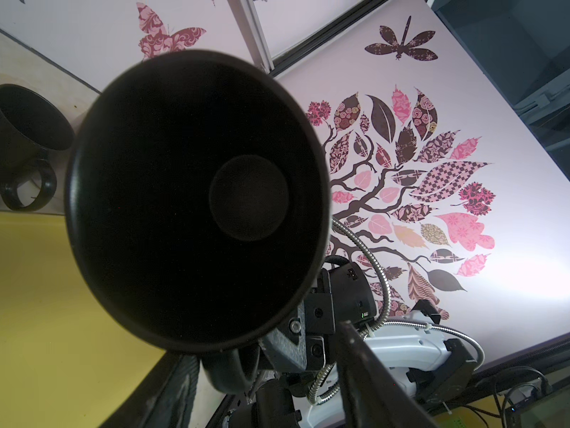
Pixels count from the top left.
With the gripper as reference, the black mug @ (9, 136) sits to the left.
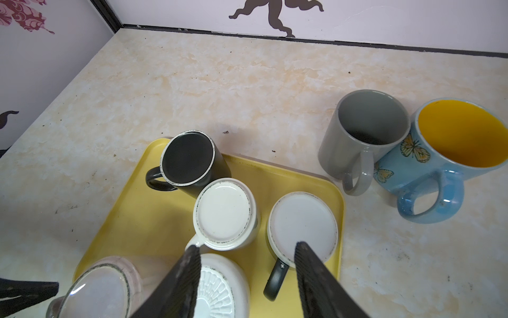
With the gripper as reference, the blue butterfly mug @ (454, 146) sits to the right.
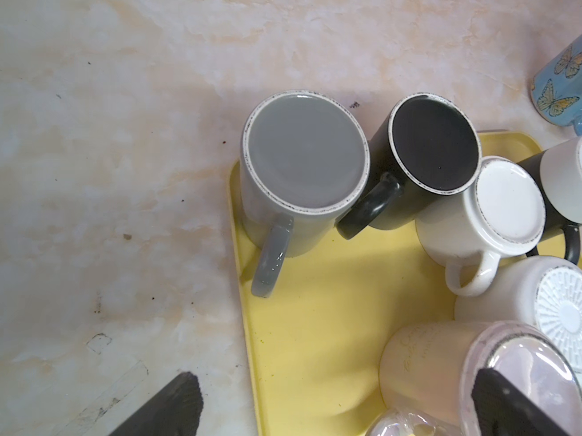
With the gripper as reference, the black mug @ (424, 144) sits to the right.
